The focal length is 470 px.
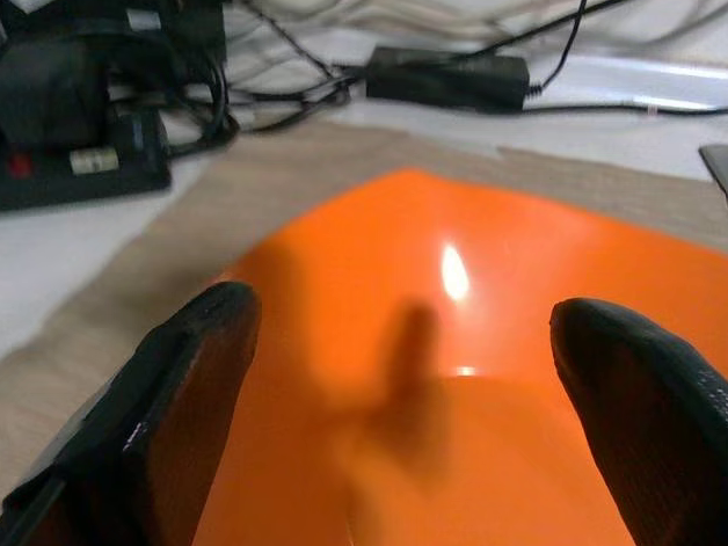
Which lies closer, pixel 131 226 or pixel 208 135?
pixel 131 226

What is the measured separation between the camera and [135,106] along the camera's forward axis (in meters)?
0.35

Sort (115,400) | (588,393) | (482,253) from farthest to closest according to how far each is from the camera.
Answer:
(482,253) > (588,393) > (115,400)

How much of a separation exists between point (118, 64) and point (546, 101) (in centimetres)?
34.3

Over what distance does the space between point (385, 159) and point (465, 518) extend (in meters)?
0.25

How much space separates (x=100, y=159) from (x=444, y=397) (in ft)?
0.80

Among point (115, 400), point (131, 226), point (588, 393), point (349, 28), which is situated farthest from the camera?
point (349, 28)

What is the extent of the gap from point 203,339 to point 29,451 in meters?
0.14

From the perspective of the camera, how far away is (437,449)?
0.16 m

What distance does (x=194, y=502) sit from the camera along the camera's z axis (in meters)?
0.07

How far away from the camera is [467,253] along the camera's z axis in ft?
0.59

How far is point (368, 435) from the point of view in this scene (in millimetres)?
158

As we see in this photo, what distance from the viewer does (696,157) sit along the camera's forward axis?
0.35m

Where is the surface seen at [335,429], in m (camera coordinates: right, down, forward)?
(-0.009, 0.051, 0.154)

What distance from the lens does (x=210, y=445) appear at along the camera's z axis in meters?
0.08

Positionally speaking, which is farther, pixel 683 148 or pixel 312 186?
pixel 683 148

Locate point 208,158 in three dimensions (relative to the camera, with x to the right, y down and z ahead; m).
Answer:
(-0.110, -0.081, 0.330)

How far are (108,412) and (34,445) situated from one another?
0.470ft

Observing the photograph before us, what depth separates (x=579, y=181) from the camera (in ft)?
1.05

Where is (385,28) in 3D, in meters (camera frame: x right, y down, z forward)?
(0.020, -0.226, 0.430)

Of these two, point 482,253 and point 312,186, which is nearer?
point 482,253

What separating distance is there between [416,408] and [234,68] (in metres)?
0.39

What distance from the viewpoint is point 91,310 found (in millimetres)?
219
